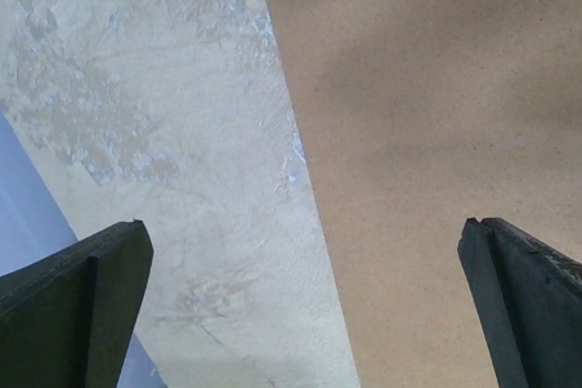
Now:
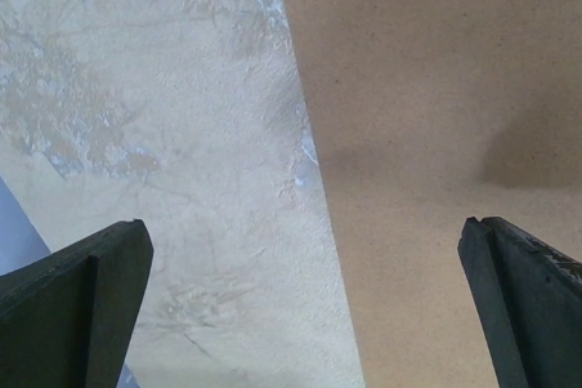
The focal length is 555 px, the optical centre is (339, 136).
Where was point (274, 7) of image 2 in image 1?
[266, 30]
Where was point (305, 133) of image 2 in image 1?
[295, 135]
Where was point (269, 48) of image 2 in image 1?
[263, 64]
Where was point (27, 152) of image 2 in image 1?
[68, 162]
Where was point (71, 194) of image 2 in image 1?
[104, 197]
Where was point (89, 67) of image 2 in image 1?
[120, 85]
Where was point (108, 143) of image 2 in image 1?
[135, 151]
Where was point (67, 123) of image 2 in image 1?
[102, 134]
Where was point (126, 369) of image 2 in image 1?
[151, 363]
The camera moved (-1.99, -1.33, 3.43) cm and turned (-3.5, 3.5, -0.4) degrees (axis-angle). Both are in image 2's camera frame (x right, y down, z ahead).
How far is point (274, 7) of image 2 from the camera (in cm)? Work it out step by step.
Same point in image 1: (266, 30)
Lens distortion: small
Corrected for the turn = (266, 30) rotated by (3.5, -3.5, 0.4) degrees = (231, -8)
Disparity in x = 231 − 274 = -43 px
Pixels from centre = 231 − 339 = -108 px
Depth = (focal length × move right − pixels from centre × move ahead) / disparity = (555 × (-1.99) − (-108) × 3.43) / (-43) = (-1104.45 − (-370.44)) / (-43) = -734.01 / (-43) = 17.1 cm
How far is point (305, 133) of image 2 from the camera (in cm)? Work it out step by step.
Same point in image 1: (295, 135)
Lens distortion: small
Corrected for the turn = (295, 135) rotated by (3.5, -3.5, 0.4) degrees = (261, 100)
Disparity in x = 261 − 305 = -44 px
Pixels from centre = 261 − 339 = -78 px
Depth = (focal length × move right − pixels from centre × move ahead) / disparity = (555 × (-1.99) − (-78) × 3.43) / (-44) = (-1104.45 − (-267.54)) / (-44) = -836.91 / (-44) = 19.0 cm
